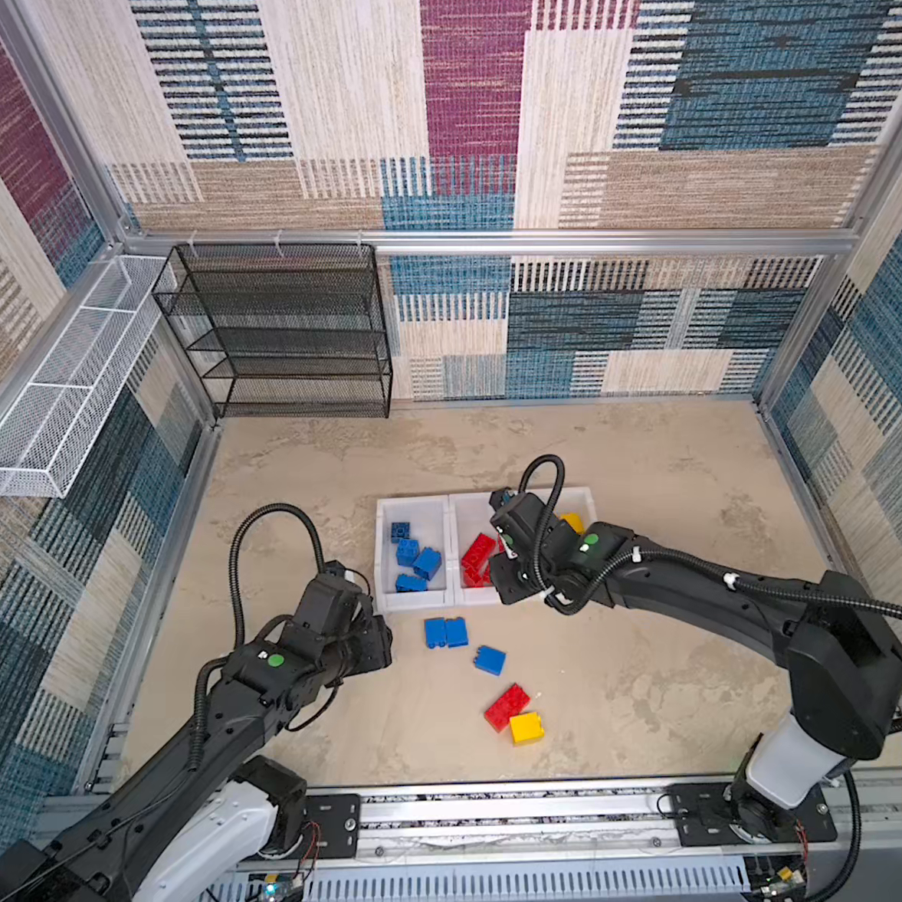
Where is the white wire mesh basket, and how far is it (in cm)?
(52, 426), 73.8 cm
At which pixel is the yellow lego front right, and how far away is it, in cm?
(527, 726), 80.6 cm
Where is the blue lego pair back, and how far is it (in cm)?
(447, 634), 89.7 cm
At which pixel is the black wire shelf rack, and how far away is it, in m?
(271, 329), 1.114 m
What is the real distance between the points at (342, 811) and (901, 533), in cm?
91.0
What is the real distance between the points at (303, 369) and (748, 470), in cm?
90.1
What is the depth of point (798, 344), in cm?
113.4
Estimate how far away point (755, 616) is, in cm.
48.7
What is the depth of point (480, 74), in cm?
78.0
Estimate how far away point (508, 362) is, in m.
1.194
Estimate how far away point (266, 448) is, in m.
1.160
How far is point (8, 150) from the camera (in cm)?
73.0
